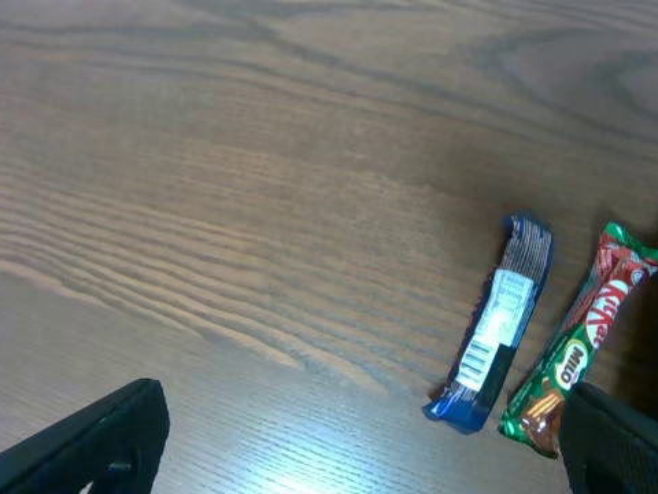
Of pixel (87,354) and the green bar near (583,336), the one with the larger depth is pixel (87,354).
Measured from the camera, the closer of pixel (457,254) and pixel (87,118) is pixel (457,254).
The blue bar near (501,323) appears at a camera distance of 252 millimetres.
